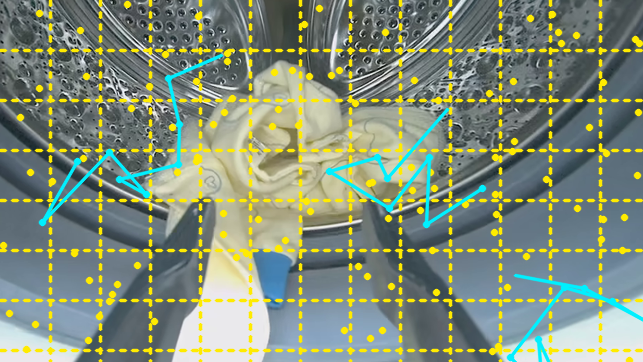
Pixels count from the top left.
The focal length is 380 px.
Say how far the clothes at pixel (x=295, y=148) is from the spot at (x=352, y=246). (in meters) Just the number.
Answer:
0.074
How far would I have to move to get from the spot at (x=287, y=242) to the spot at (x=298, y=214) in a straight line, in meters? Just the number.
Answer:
0.029
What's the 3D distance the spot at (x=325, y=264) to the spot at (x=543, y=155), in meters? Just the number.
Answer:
0.130
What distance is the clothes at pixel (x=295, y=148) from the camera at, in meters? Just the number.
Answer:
0.259
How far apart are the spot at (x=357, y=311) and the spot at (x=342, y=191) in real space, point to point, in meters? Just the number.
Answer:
0.085
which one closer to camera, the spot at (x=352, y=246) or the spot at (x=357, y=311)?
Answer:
spot at (x=357, y=311)
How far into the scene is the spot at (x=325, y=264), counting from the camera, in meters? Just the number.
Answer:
0.237
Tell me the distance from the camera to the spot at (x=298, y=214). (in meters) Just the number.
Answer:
0.254
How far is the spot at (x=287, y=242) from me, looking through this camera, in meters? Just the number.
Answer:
0.230
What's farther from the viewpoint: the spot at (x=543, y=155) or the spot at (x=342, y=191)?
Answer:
spot at (x=342, y=191)
